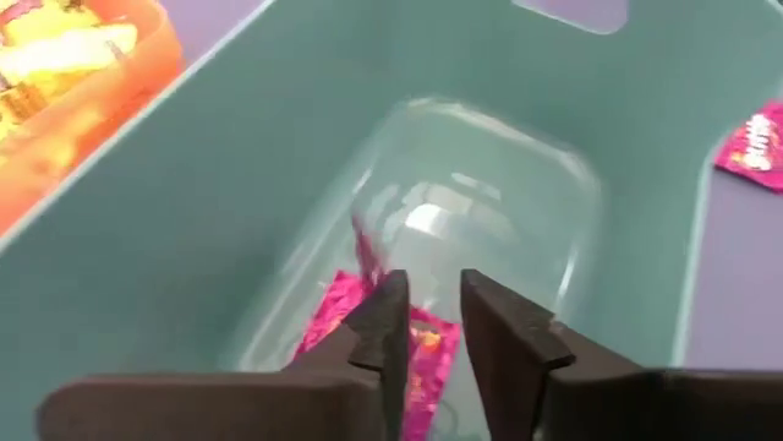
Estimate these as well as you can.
Q1. how to center the jaws on the green bin at 509,132? left or right, up or down, how much
Roughly is fine.
A1. right 7 cm, up 2 cm

Q2. Is the magenta-pink candy packet at 749,158 right of the gripper or left of it?
A2. right

Q3. remaining fingertip advance to the green bin at 509,132? Roughly is fine.
A3. 18 cm

Q4. Would moving the gripper 10 cm in its pointing direction leave it still before the magenta-pink candy packet at 749,158?
A4. yes

